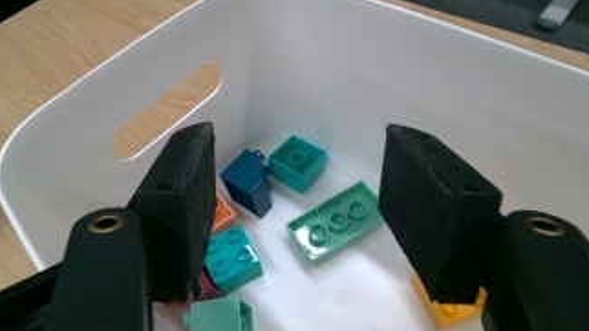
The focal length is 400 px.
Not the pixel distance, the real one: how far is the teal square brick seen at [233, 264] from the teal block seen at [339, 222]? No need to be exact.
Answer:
Around 3 in, point to point.
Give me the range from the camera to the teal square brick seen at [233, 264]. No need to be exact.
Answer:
10 in or so.
